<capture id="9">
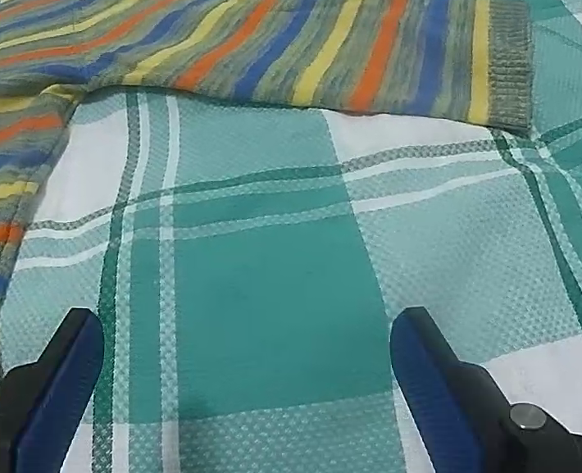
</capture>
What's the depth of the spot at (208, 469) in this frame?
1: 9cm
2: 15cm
2
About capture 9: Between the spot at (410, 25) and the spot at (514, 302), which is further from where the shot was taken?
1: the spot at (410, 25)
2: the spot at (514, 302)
1
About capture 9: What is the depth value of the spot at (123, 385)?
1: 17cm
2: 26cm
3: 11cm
1
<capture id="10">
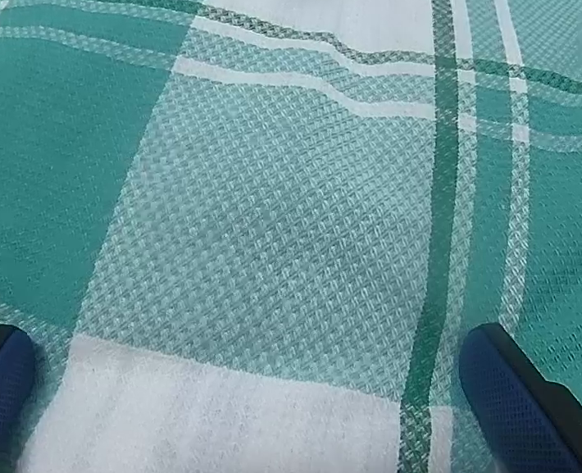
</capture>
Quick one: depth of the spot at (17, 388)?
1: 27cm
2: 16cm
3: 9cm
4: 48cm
3
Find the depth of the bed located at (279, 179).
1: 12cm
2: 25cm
1
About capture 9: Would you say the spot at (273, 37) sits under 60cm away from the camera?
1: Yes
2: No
1
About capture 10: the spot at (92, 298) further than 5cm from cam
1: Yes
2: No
1
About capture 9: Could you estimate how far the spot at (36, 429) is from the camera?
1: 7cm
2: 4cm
1
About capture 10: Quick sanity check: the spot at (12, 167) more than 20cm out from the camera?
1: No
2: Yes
1
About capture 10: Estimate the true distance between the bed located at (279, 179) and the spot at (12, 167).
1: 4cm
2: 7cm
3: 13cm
2
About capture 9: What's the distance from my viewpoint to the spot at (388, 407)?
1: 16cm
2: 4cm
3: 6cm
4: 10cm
1
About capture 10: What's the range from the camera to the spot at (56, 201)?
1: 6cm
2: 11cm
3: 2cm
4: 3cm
2
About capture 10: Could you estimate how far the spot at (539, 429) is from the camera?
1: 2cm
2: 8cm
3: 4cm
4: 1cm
2
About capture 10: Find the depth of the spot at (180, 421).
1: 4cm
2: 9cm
2
